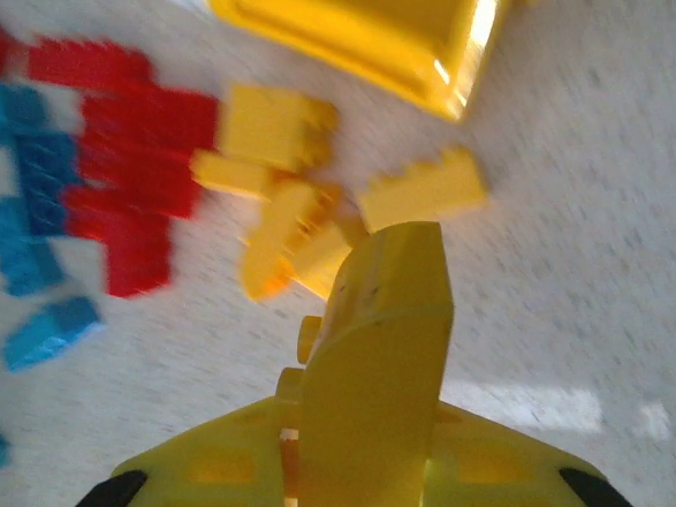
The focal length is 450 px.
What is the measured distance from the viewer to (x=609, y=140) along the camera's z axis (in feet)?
0.58

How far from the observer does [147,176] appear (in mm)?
236

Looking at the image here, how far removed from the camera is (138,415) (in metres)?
0.30

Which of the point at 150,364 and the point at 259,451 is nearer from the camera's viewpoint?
the point at 259,451

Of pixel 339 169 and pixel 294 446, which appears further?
pixel 339 169

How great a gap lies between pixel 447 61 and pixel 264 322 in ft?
0.54

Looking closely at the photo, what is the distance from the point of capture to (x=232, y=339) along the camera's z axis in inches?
10.38

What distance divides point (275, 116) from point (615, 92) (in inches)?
5.39

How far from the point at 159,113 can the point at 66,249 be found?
0.14 m

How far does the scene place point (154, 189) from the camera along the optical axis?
0.773ft

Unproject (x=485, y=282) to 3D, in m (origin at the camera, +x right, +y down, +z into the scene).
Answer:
(0.067, 0.013, 0.204)

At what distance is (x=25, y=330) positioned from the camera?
284 mm

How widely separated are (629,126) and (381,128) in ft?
0.33

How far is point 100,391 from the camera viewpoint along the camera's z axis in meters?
0.31

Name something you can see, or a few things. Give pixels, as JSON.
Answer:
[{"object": "yellow lego", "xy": [306, 341]}]

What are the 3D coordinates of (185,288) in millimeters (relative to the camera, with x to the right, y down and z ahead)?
(-91, 21, 270)

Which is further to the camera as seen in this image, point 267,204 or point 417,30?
point 267,204

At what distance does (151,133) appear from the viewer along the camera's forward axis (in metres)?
0.23
